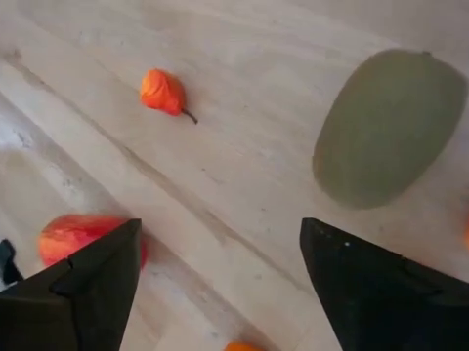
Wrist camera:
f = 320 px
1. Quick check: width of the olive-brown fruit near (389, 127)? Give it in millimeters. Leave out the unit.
48
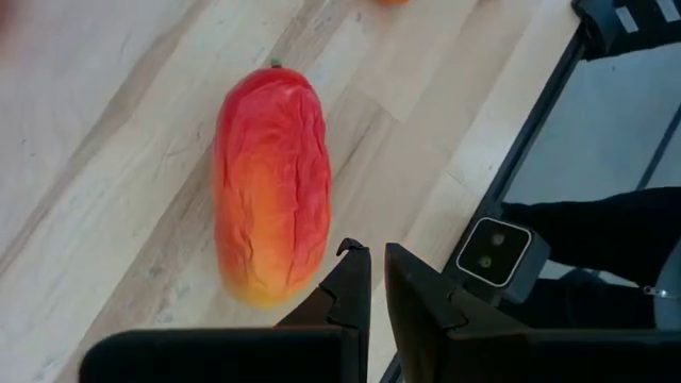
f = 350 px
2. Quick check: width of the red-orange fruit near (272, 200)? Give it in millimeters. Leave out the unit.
51
